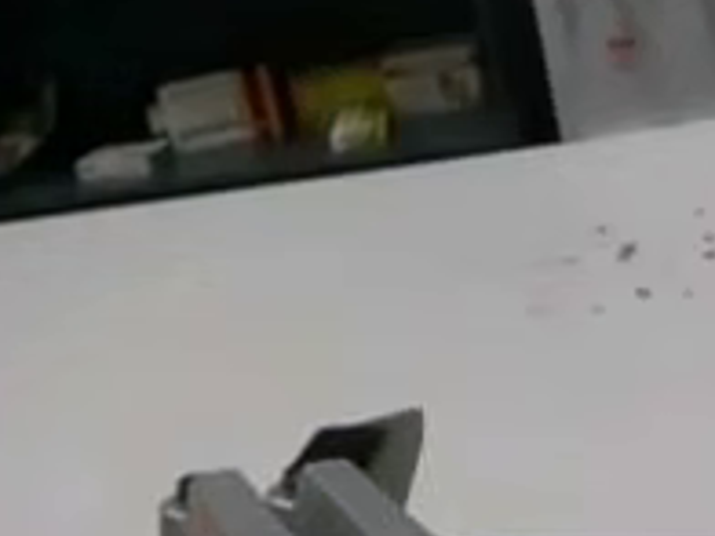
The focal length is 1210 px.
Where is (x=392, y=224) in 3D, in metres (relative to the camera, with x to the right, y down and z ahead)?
(0.020, -0.024, 0.660)

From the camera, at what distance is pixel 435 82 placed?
185.0 centimetres

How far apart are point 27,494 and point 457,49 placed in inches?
55.55

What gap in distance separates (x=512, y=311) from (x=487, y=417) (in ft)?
0.263

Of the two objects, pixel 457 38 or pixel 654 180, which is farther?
pixel 457 38

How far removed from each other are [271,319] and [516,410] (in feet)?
0.555

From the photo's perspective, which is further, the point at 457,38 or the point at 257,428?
the point at 457,38

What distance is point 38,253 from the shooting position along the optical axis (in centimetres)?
76.6

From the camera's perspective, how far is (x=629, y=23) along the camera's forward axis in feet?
4.952

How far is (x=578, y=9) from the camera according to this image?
1.507m

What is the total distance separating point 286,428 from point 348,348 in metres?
0.059

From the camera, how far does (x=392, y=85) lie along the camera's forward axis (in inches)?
73.59

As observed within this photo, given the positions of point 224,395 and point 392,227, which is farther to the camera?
point 392,227

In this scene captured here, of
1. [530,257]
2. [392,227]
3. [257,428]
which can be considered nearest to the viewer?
[257,428]

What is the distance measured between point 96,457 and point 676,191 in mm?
296

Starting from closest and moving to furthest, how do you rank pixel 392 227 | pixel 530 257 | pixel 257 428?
pixel 257 428 < pixel 530 257 < pixel 392 227

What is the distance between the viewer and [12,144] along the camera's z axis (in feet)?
6.739

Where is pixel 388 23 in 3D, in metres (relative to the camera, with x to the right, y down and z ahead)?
(0.052, -0.393, 1.949)

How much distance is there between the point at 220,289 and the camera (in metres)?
0.642

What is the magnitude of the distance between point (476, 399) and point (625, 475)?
86 mm

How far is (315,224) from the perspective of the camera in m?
0.690

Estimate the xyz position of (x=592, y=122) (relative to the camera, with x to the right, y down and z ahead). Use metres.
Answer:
(0.312, -0.193, 1.575)

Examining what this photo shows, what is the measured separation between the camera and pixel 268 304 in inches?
24.10
